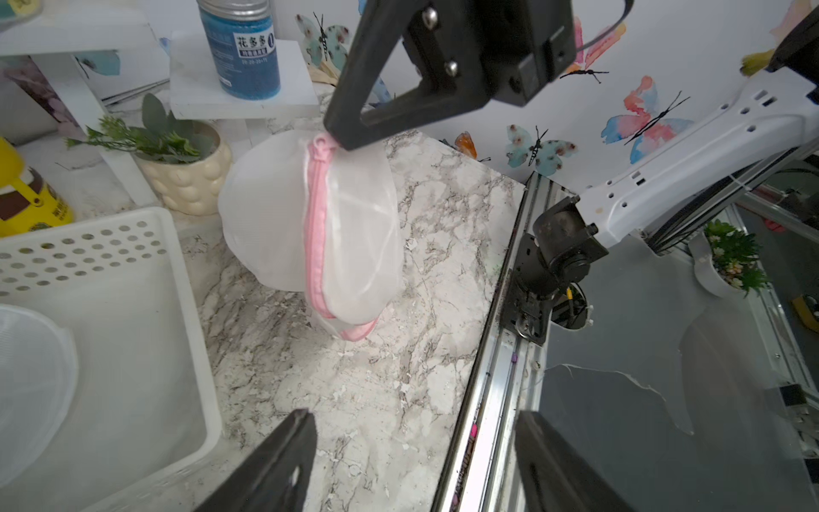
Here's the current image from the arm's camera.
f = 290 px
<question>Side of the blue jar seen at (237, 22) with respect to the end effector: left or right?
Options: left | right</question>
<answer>left</answer>
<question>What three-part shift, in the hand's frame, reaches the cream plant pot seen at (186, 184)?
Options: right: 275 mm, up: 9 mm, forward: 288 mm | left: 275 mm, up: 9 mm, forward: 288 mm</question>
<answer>left: 275 mm, up: 9 mm, forward: 288 mm</answer>
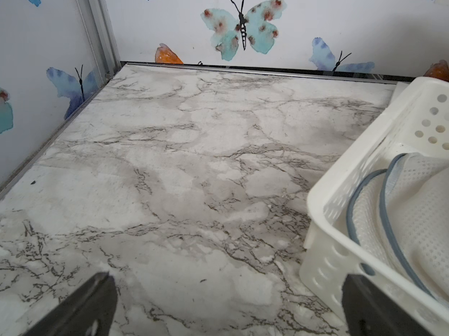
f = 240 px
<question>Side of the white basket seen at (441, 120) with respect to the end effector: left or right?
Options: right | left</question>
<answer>right</answer>
